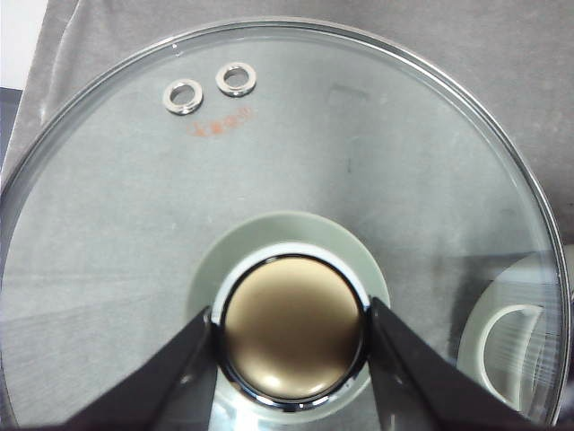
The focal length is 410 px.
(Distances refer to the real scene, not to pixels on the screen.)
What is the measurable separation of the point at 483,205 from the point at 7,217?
14.91 inches

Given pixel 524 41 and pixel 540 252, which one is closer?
pixel 540 252

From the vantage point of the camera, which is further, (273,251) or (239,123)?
(239,123)

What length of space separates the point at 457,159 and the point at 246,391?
1.222 ft

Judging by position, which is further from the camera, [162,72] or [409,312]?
[409,312]

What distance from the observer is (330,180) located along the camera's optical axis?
0.448 m

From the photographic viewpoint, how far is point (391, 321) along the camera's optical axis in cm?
11.0

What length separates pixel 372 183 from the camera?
17.76 inches

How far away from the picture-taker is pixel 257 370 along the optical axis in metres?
0.106

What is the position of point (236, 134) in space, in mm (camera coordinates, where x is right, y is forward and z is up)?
(-67, 437, 87)

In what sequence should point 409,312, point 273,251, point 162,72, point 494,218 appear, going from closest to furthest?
point 273,251 < point 162,72 < point 494,218 < point 409,312

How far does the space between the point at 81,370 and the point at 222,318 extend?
346mm

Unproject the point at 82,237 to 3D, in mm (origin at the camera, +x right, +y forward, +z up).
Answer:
(-213, 403, -22)

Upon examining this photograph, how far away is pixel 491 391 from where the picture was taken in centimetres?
32.1

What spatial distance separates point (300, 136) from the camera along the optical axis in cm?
44.5

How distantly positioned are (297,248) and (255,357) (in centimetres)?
3.1

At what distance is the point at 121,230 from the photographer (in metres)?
0.419

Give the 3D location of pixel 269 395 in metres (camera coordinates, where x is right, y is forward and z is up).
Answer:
(-0.007, 0.104, -0.046)

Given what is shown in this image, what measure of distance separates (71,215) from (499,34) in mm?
498

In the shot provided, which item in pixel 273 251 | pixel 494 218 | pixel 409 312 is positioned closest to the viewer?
pixel 273 251

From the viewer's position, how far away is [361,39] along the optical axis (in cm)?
16.6

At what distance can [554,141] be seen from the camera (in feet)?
1.444

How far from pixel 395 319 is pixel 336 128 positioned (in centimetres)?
35.9
